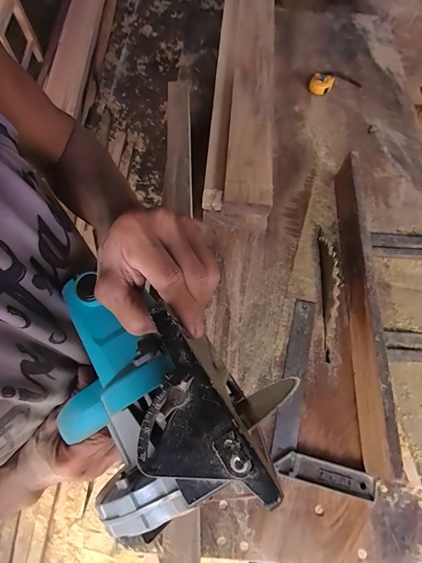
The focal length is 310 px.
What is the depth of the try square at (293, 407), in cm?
61.8
